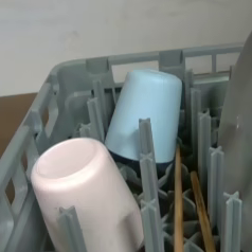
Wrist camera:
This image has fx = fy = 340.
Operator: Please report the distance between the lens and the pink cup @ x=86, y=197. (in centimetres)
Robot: Its depth is about 23.8 cm.
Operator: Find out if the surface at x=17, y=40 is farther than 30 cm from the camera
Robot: yes
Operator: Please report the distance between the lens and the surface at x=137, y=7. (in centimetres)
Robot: I'd estimate 56.6 cm.
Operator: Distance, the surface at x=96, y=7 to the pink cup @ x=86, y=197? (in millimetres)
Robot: The distance is about 409 mm.
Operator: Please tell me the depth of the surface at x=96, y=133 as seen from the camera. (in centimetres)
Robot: Estimated at 41.3 cm.
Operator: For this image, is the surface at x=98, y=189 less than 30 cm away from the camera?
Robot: yes
